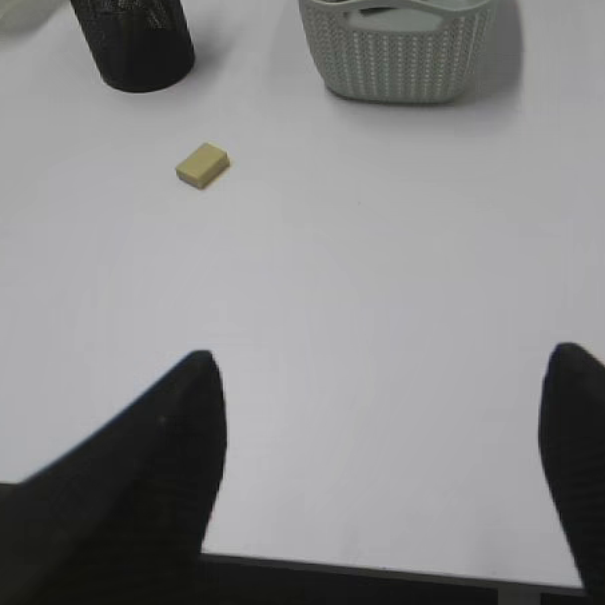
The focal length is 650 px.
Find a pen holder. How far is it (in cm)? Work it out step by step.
Position in the image: (126, 27)
Edge pixels: (84, 35), (182, 8)
Apparent span = sqrt((182 - 84)^2 + (35 - 8)^2) = 102 px
True span ≈ 7.6 cm
Distance from the camera = focal length * true span / apparent span = 650 * 7.6 / 102 = 48.4 cm
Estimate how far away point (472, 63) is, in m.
0.492
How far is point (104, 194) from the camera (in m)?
0.463
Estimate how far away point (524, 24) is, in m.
0.580
